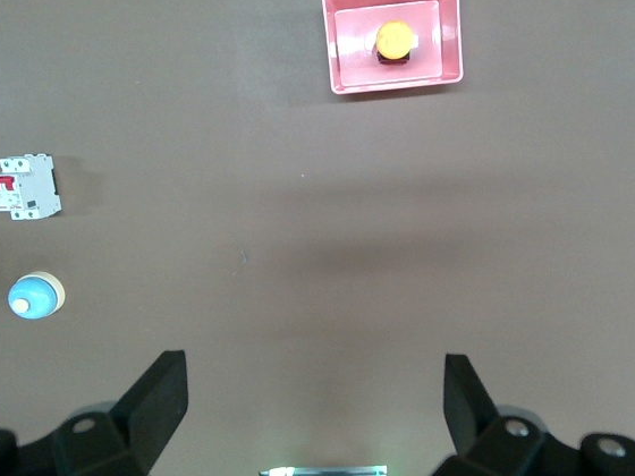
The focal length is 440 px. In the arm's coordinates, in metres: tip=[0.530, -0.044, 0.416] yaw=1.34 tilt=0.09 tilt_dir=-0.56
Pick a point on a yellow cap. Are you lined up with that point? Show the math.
Yellow cap: at (395, 36)
Where the gripper would land: (346, 188)
Error right in the picture ≈ 0.056 m
Error up in the picture ≈ 0.172 m
Picture right, in the arm's axes = (cos(yaw), sin(yaw)) = (cos(1.34), sin(1.34)) = (0.229, 0.973)
Picture up, in the arm's axes = (-sin(yaw), cos(yaw)) = (-0.973, 0.229)
Move = error right × picture right + error up × picture up = 0.056 × (0.229, 0.973) + 0.172 × (-0.973, 0.229) = (-0.155, 0.094) m
Target = tip + move = (0.530, -0.044) + (-0.155, 0.094) = (0.375, 0.050) m
Distance to move = √((-0.155)² + 0.094²) = 0.181 m
Lined up (within 0.02 m)? 0.181 ≥ 0.02, so no
